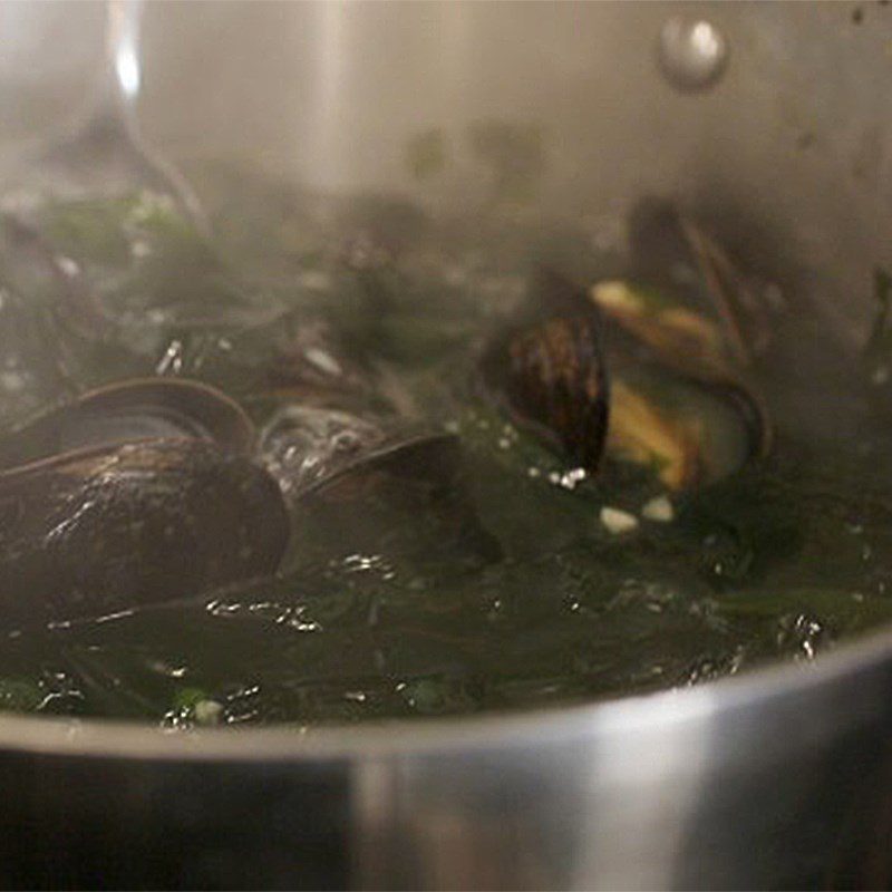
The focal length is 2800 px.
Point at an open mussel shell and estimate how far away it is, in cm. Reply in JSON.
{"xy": [374, 488], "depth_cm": 48.6}
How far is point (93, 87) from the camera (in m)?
0.594
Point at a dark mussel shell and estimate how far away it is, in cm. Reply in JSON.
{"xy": [554, 371], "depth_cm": 51.6}
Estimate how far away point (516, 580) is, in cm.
47.8
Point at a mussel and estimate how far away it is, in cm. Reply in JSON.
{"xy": [630, 380], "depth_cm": 54.6}
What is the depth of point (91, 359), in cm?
53.5
